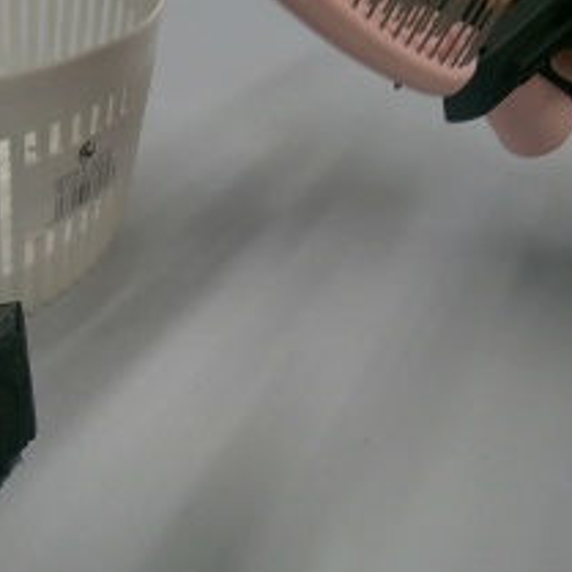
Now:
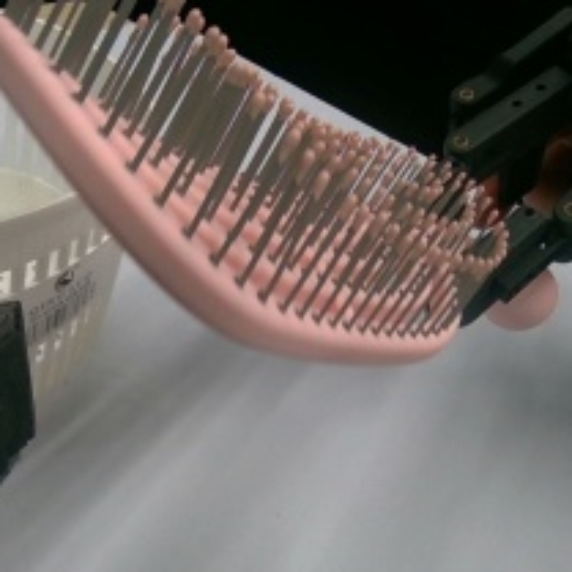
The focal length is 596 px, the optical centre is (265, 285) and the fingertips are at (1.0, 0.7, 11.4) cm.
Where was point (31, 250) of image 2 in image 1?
[54, 111]
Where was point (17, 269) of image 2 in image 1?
[42, 131]
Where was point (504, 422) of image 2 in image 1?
[510, 287]
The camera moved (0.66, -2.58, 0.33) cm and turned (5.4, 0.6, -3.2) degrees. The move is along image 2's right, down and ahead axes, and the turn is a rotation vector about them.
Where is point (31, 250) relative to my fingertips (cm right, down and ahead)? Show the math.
Same point in image 1: (54, 111)
Lens distortion: small
With the camera's turn undone = (54, 111) rotated by (-5.4, -0.6, 3.2) degrees = (60, 159)
Disparity in y = 159 - 250 = -91 px
Pixels from centre = 159 - 285 = -126 px
Depth = (focal length * move down - pixels from centre * move ahead) / disparity = (596 * (-2.58) - (-126) * 0.33) / (-91) = (-1537.68 - (-41.58)) / (-91) = -1496.1 / (-91) = 16.4 cm
Right of the camera = (x - centre x) * depth / focal length = (31 - 265) * 16.4 / 596 = -6.4 cm
Down from the camera = (y - centre y) * depth / focal length = (250 - 285) * 16.4 / 596 = -1.0 cm
From the fingertips = (right, down, depth) - fingertips = (-6.4, -1.0, 16.4) - (1.0, 0.7, 11.4) = (-7.4, -1.7, 5.0) cm
Between the fingers? no
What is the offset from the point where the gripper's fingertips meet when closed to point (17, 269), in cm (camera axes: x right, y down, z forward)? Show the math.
Same point in image 1: (42, 131)
Lens distortion: small
With the camera's turn undone = (42, 131) rotated by (-5.4, -0.6, 3.2) degrees = (47, 177)
Disparity in y = 177 - 269 = -92 px
Pixels from centre = 177 - 285 = -108 px
Depth = (focal length * move down - pixels from centre * move ahead) / disparity = (596 * (-2.58) - (-108) * 0.33) / (-92) = (-1537.68 - (-35.64)) / (-92) = -1502.04 / (-92) = 16.3 cm
Right of the camera = (x - centre x) * depth / focal length = (17 - 265) * 16.3 / 596 = -6.8 cm
Down from the camera = (y - centre y) * depth / focal length = (269 - 285) * 16.3 / 596 = -0.4 cm
From the fingertips = (right, down, depth) - fingertips = (-6.8, -0.4, 16.3) - (1.0, 0.7, 11.4) = (-7.8, -1.1, 4.9) cm
Between the fingers? no
